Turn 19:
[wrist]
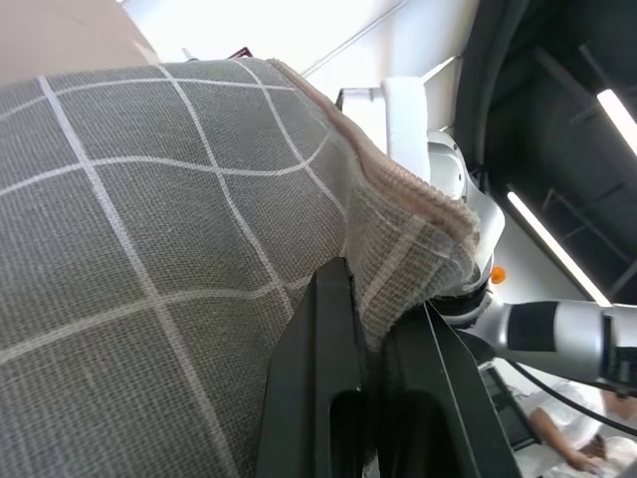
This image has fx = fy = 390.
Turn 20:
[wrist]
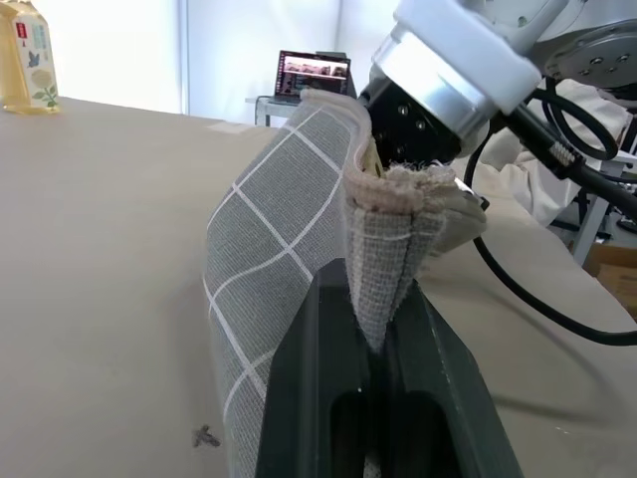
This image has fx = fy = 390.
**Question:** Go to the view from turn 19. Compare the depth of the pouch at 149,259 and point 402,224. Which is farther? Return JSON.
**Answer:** {"value": "pouch at 149,259"}

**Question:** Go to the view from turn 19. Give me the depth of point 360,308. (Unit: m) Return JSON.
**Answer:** {"value_m": 0.068}

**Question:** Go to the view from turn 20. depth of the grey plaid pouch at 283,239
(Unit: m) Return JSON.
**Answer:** {"value_m": 0.119}

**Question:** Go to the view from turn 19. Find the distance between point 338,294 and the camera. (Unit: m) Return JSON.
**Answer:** {"value_m": 0.070}

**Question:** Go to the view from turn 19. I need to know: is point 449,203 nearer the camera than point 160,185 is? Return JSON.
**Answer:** {"value": true}

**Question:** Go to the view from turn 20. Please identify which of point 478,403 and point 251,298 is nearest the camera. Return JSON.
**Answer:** {"value": "point 478,403"}

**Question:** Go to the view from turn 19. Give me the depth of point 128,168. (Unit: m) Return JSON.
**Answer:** {"value_m": 0.099}

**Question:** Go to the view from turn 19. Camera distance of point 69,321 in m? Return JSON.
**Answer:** {"value_m": 0.075}

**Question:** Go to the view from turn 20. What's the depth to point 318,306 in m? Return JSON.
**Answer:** {"value_m": 0.067}

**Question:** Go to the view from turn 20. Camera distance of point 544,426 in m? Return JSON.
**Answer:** {"value_m": 0.136}

